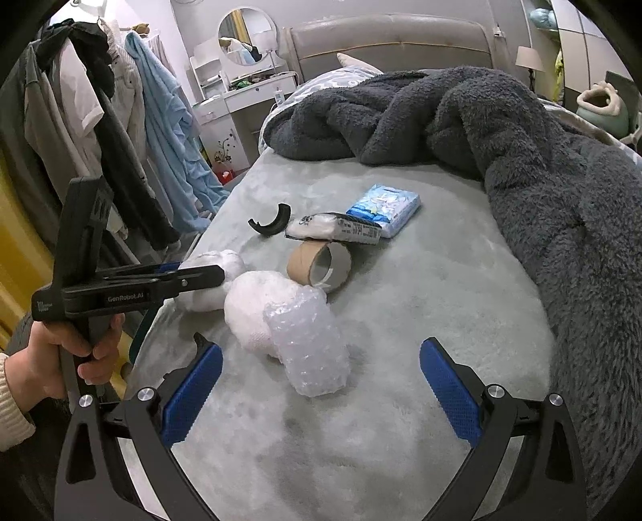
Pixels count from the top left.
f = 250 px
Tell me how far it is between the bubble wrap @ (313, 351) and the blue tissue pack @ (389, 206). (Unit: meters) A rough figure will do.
0.18 meters
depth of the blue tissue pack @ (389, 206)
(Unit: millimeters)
243 millimeters
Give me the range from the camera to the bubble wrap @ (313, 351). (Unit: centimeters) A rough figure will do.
12 centimeters
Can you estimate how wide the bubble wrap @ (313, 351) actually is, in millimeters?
35 millimeters
